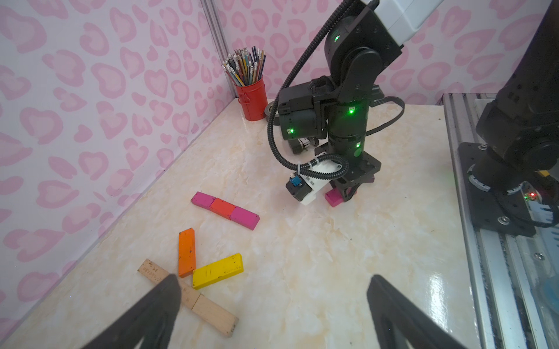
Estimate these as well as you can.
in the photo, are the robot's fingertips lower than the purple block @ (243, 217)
Yes.
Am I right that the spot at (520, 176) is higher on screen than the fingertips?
Yes.
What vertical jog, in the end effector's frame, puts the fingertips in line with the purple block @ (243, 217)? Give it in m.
Move the gripper 0.177 meters down.
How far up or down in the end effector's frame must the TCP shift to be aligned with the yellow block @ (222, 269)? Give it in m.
Move the gripper 0.214 meters down.
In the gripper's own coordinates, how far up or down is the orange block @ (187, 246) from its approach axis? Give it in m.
Go 0.214 meters down.
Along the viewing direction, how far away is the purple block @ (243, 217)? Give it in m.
About 0.415 meters from the camera.
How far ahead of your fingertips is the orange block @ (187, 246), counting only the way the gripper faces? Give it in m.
Approximately 0.228 meters.
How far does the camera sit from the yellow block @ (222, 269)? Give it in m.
0.350 meters, roughly.
